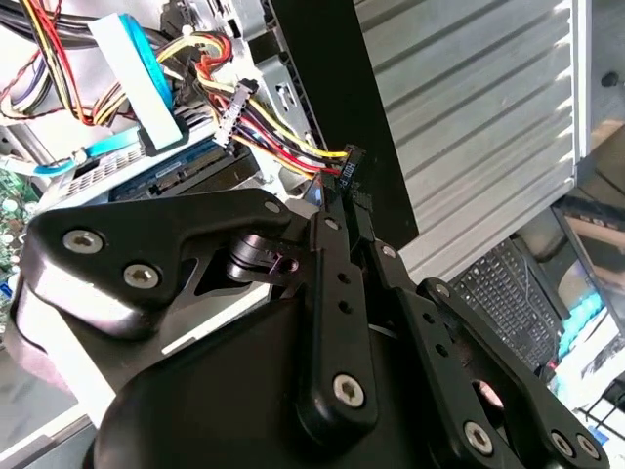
The depth of the black power connector at (350,161) is 15.2 cm.
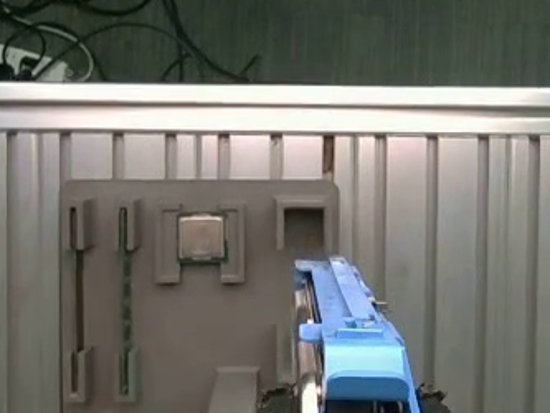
The depth of the disk at (362,370) is 13.9 cm.
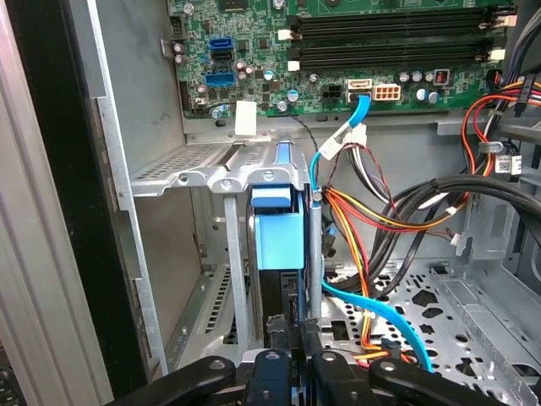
The depth of the disk at (278,242) is 15.1 cm.
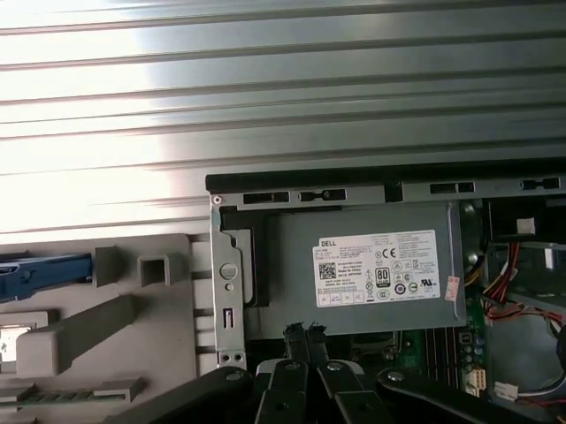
The depth of the disk at (44,269) is 26.3 cm.
